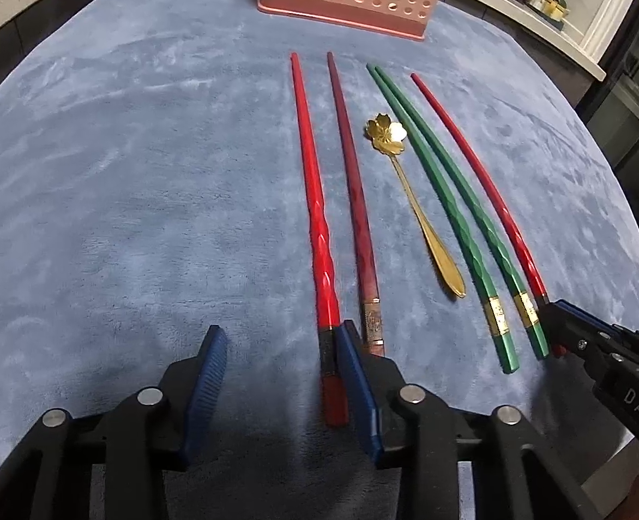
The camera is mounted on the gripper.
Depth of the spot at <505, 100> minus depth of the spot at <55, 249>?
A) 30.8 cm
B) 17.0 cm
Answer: B
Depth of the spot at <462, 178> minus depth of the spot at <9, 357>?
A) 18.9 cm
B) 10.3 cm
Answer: B
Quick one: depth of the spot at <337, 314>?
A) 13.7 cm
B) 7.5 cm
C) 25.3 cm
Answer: A
